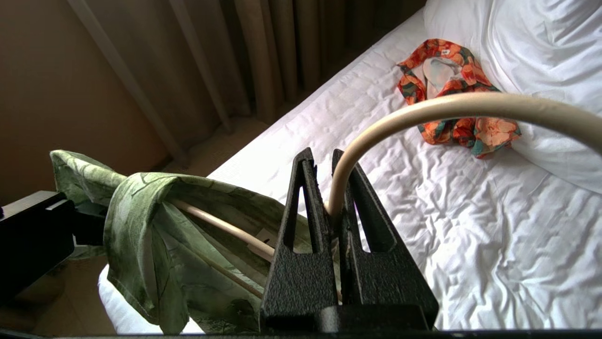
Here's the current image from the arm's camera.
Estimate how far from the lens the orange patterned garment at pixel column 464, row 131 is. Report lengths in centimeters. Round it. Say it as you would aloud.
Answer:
eighty-three centimetres
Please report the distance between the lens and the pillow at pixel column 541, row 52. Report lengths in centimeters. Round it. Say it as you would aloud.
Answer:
seventy-four centimetres
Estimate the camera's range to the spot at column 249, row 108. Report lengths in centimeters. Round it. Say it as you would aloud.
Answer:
two hundred one centimetres
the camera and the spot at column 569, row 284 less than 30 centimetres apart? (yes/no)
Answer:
no
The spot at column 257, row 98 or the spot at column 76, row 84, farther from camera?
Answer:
the spot at column 257, row 98
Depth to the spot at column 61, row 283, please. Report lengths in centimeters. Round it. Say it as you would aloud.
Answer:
one hundred forty-five centimetres
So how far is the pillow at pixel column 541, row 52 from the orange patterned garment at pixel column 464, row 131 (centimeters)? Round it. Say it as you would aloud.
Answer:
twenty-five centimetres
